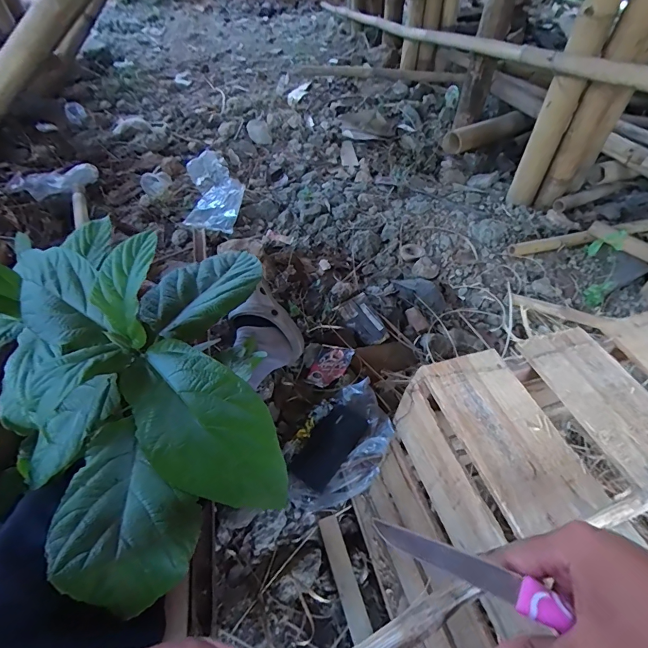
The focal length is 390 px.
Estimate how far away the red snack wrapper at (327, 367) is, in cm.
85.8
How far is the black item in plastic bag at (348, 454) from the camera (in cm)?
72.6
